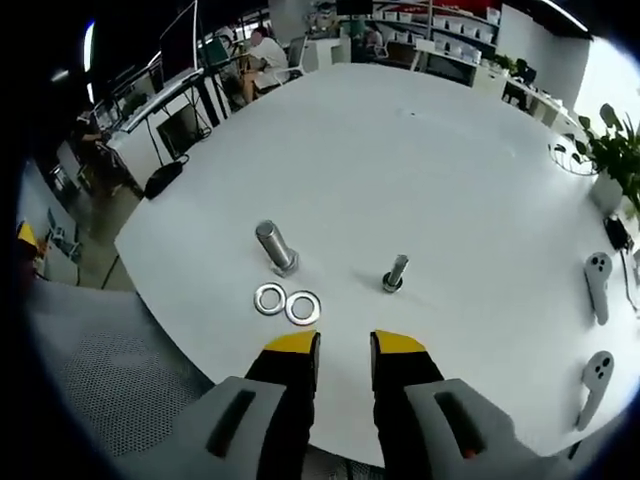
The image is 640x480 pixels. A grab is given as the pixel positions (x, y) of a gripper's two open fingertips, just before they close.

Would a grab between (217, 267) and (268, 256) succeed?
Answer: No

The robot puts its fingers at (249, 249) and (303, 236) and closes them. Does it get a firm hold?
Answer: Yes

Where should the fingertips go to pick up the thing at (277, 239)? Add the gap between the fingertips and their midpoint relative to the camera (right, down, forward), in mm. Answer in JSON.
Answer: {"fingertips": [[256, 262], [295, 233]], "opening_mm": 47, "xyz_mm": [-58, 8, 193]}

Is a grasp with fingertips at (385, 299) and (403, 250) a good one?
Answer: Yes

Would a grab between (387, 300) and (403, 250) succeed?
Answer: Yes

